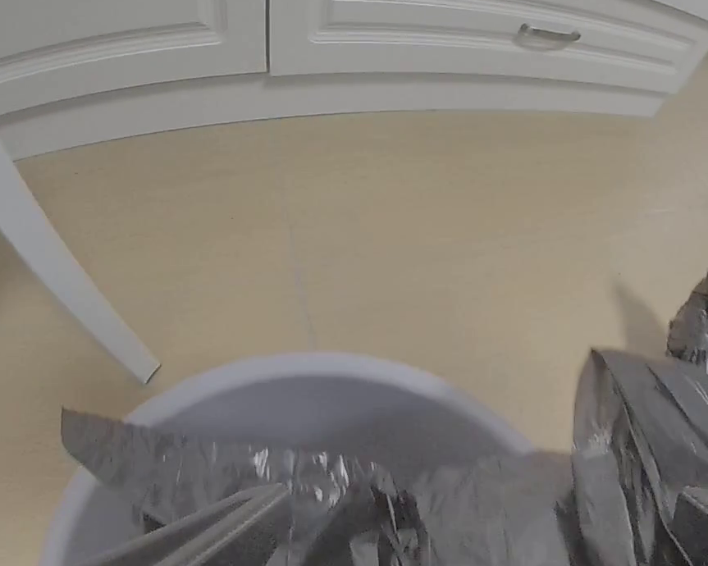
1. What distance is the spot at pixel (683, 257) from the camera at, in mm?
It's about 542 mm away.
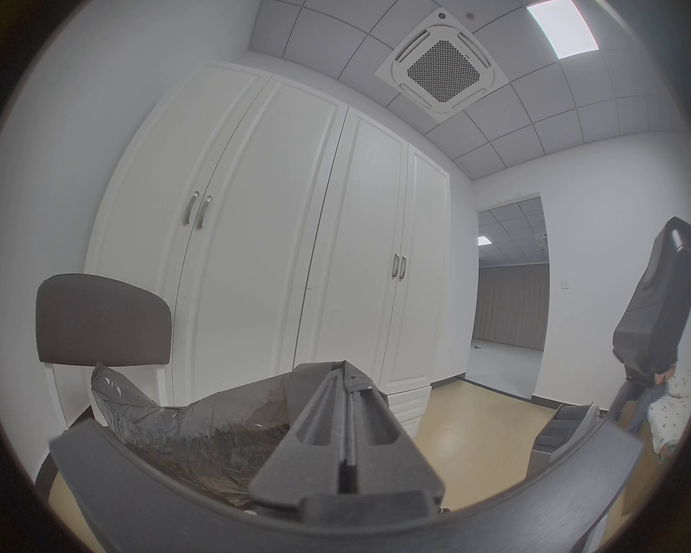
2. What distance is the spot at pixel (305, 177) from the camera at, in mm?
It's about 628 mm away.
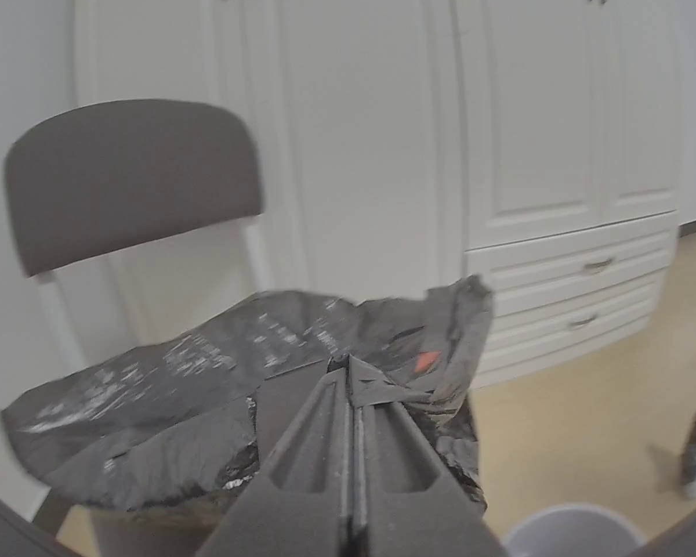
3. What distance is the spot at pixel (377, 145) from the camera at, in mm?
It's about 515 mm away.
